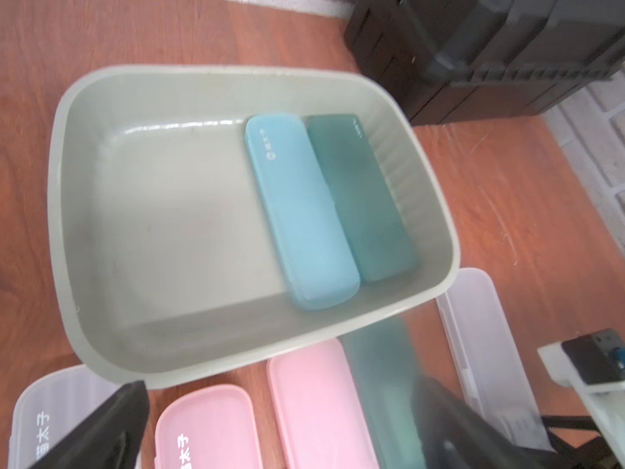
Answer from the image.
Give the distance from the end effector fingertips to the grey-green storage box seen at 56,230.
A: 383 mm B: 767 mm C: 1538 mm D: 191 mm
D
